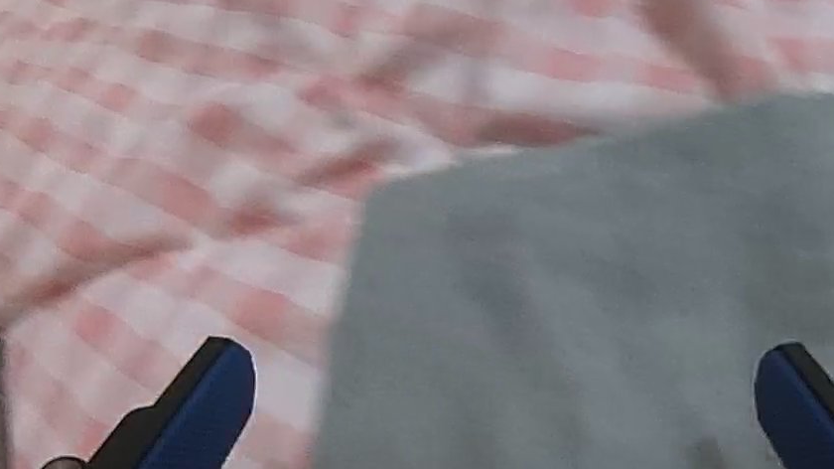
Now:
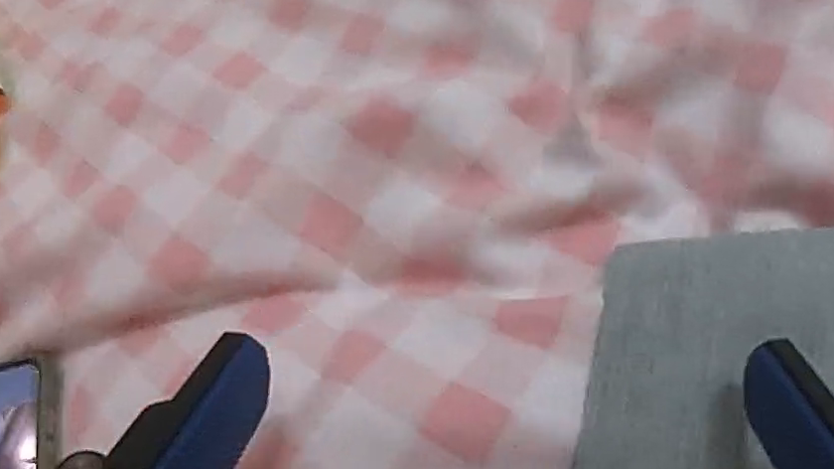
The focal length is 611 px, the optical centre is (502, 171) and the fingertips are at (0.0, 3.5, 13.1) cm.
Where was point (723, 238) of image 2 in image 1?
[446, 169]
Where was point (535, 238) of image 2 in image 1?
[317, 187]
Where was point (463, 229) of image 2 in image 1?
[270, 187]
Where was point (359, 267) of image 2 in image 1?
[204, 225]
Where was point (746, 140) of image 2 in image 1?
[474, 95]
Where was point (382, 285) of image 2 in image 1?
[219, 235]
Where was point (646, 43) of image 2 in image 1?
[394, 34]
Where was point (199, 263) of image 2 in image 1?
[97, 239]
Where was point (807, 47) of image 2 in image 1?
[523, 16]
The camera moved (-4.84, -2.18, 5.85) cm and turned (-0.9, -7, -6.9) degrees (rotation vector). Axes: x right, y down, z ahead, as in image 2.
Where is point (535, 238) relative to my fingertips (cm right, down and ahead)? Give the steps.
In image 1: (317, 187)
Lens distortion: small
Without the rotation = (317, 187) rotated by (0.9, 7, 6.9) degrees = (396, 160)
Parallax in x = 396 - 535 = -139 px
Pixels from centre = 396 - 502 = -106 px
Depth = (focal length * move right - pixels from centre * move ahead) / parallax = (611 * (-4.84) - (-106) * 5.85) / (-139) = (-2957.24 - (-620.1)) / (-139) = -2337.14 / (-139) = 16.8 cm
Right of the camera = (x - centre x) * depth / focal length = (535 - 502) * 16.8 / 611 = 0.9 cm
Down from the camera = (y - centre y) * depth / focal length = (238 - 171) * 16.8 / 611 = 1.8 cm
Offset = (right, down, depth) - fingertips = (0.9, 1.8, 16.8) - (0.0, 3.5, 13.1) = (0.9, -1.7, 3.7) cm
Would the fingertips close on that exact spot? no
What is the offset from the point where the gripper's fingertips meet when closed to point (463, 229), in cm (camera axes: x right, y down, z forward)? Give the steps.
In image 1: (270, 187)
Lens distortion: too large to triangulate
Estimated depth: about 16.4 cm
Right of the camera = (x - centre x) * depth / focal length = (463 - 502) * 16.4 / 611 = -1.0 cm
Down from the camera = (y - centre y) * depth / focal length = (229 - 171) * 16.4 / 611 = 1.6 cm
Offset = (right, down, depth) - fingertips = (-1.0, 1.6, 16.4) - (0.0, 3.5, 13.1) = (-1.0, -1.9, 3.3) cm
Would the fingertips close on that exact spot? no
